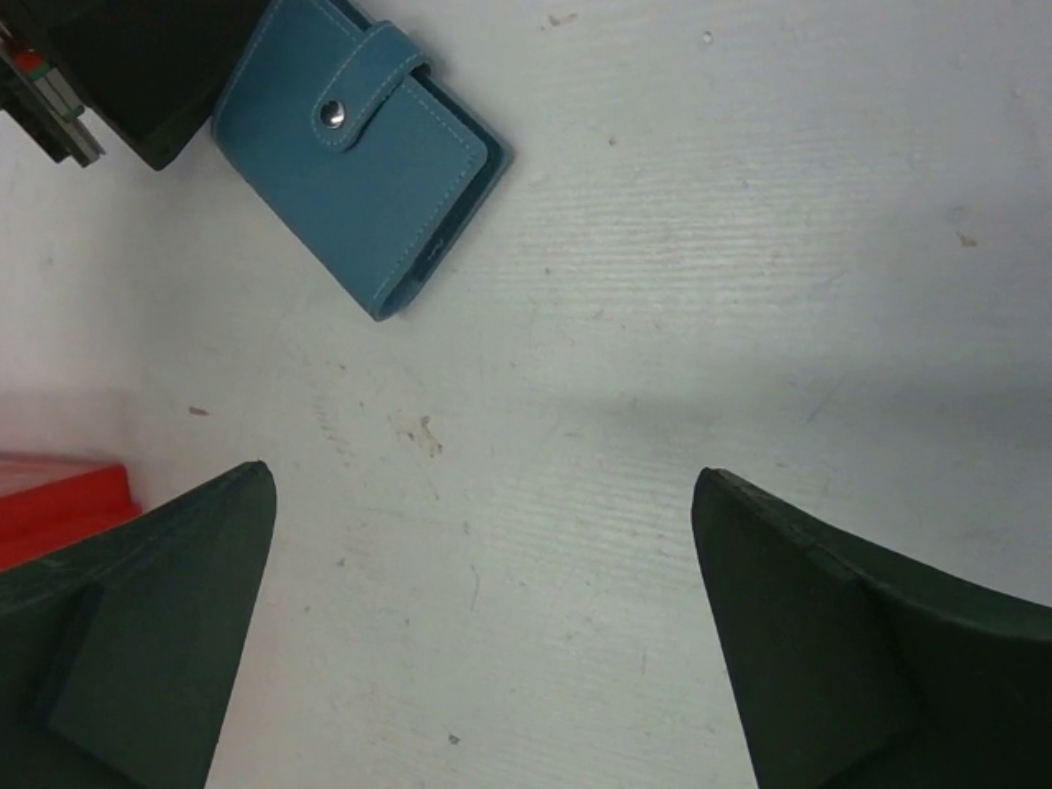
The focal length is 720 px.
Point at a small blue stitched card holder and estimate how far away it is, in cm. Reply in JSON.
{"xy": [364, 152], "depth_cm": 24.6}
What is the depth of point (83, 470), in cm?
35.4
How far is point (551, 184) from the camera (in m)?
0.238
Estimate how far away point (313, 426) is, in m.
0.302
